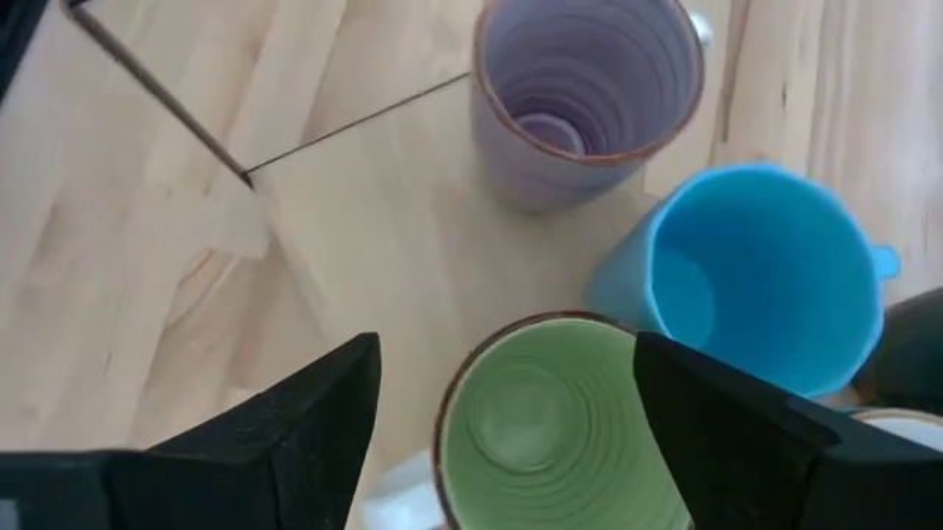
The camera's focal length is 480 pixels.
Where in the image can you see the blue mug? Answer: (752, 280)
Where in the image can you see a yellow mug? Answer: I don't see the yellow mug anywhere in the frame.
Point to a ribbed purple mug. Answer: (591, 96)
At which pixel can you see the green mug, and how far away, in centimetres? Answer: (553, 427), 24.9 cm
